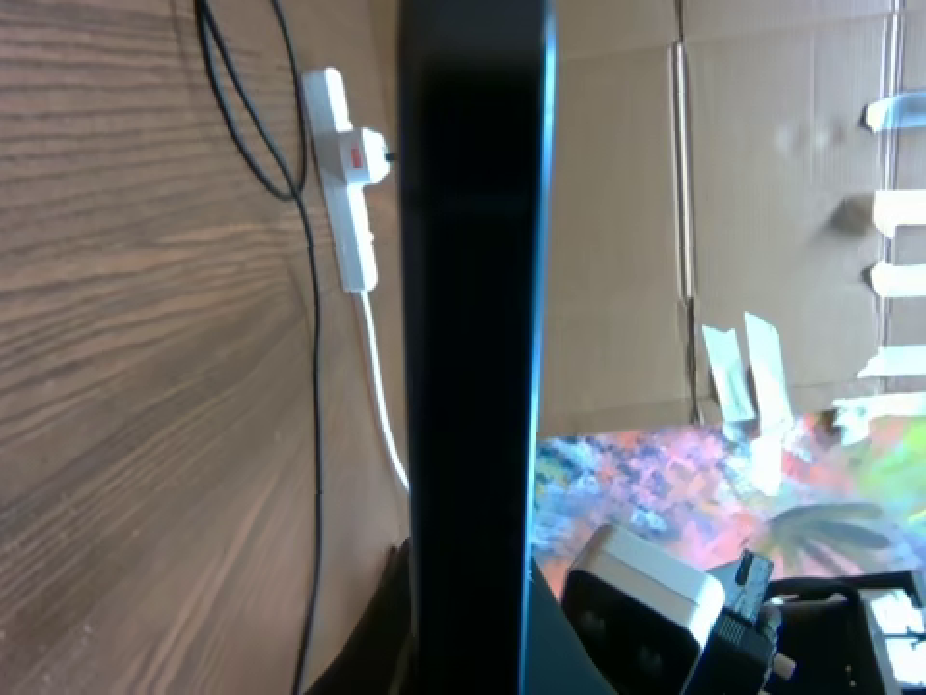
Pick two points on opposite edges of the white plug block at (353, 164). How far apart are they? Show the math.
Real size: about 20.4 cm
Edge pixels: (335, 70), (376, 283)
Size in pixels = sqrt((376 - 335)^2 + (283 - 70)^2) = 217 px
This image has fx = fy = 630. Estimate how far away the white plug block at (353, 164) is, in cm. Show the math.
Distance = focal length * real size / size in pixels = 630 * 20.4 / 217 = 59.2 cm
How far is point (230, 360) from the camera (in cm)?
36.5
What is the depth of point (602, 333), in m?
1.023
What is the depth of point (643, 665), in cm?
18.8
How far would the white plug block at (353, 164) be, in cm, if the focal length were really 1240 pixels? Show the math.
Distance = focal length * real size / size in pixels = 1240 * 20.4 / 217 = 116.6 cm
